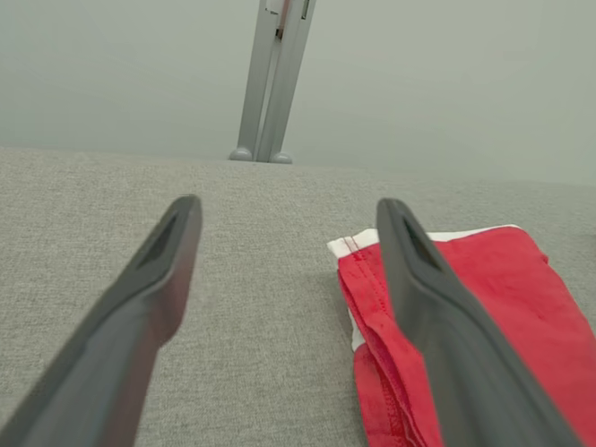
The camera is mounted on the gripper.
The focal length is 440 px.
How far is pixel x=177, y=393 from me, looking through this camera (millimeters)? Maybe 210 mm.
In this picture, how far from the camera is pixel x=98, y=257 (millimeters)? Around 269 mm.
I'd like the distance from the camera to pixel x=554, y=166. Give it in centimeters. Its depth is about 96 cm.
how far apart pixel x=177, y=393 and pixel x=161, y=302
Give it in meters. Somewhere around 0.15 m.
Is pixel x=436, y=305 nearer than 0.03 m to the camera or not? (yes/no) No.
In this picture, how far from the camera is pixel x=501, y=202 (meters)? It's 0.48 m away.
